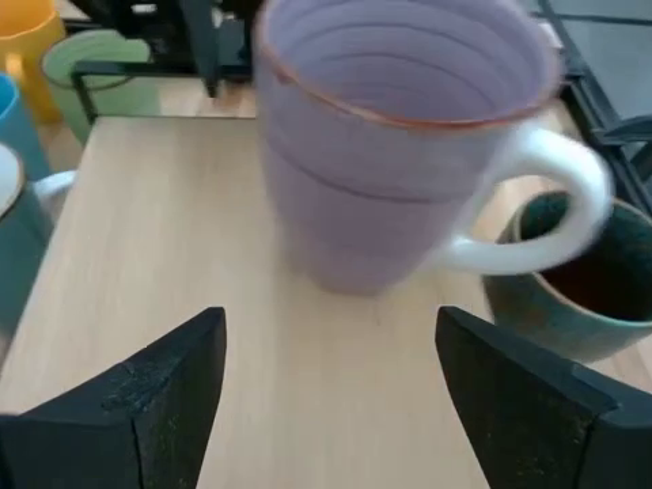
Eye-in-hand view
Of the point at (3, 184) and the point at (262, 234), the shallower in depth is the point at (262, 234).
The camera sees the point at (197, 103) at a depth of 48.7cm.
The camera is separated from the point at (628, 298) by 29.2cm.
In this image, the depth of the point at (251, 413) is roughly 16.1cm.
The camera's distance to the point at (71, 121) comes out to 36.0cm.
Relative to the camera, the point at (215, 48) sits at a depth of 19.4cm.
